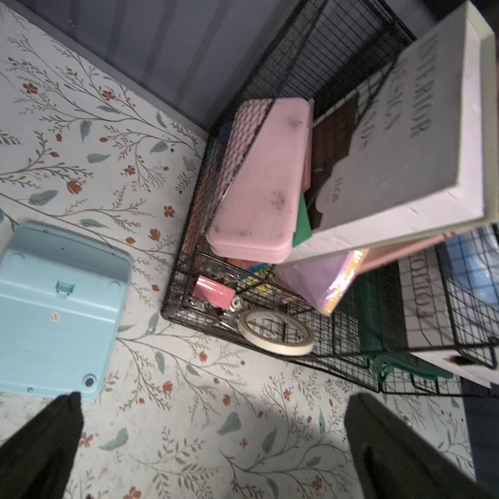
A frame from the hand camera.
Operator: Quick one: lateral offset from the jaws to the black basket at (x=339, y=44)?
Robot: right 6.1 inches
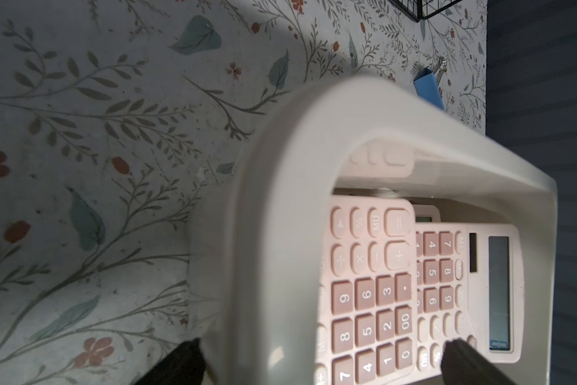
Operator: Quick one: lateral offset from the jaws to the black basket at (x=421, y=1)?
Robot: right 5.1 inches
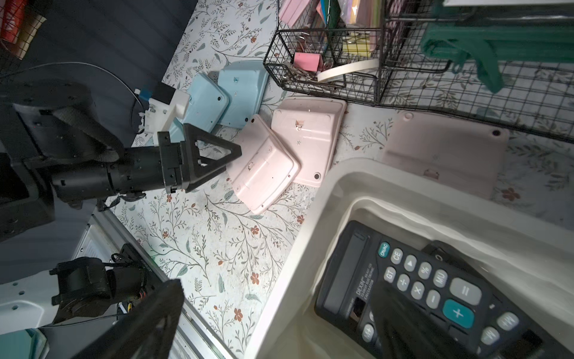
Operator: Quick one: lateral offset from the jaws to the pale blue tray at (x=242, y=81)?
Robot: left 3.0 inches
